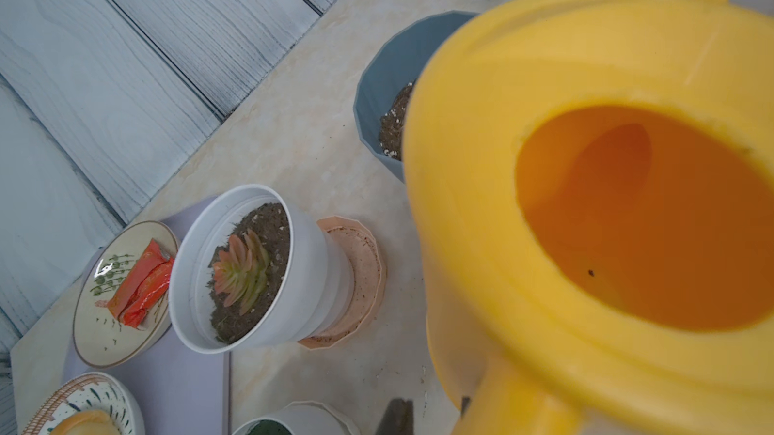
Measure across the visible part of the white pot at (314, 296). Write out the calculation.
True span ≈ 13.0 cm
Edges: (246, 185), (268, 345)
Span in pixels = √((268 - 246)² + (345 - 185)²) = 162 px
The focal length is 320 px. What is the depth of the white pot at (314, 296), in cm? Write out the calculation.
Distance from the camera = focal length × true span / span in pixels = 320 × 13.0 / 162 = 25.7 cm
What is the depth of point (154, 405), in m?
0.375
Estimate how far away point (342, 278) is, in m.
0.312
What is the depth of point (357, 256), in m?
0.356
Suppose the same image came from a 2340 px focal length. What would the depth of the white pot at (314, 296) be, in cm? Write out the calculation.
Distance from the camera = focal length × true span / span in pixels = 2340 × 13.0 / 162 = 187.8 cm
